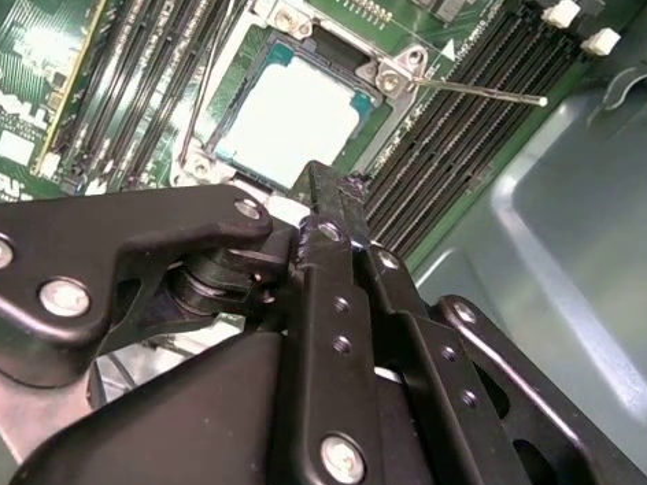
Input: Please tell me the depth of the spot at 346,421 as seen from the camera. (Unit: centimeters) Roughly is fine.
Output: about 7 cm
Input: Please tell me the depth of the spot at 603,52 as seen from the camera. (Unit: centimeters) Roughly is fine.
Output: about 20 cm
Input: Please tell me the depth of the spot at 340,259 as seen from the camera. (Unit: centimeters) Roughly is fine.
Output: about 11 cm
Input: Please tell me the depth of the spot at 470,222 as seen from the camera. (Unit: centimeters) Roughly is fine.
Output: about 25 cm
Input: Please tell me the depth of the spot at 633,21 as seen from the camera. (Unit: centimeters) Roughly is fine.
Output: about 21 cm
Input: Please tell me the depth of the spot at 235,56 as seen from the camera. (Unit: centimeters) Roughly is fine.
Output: about 20 cm
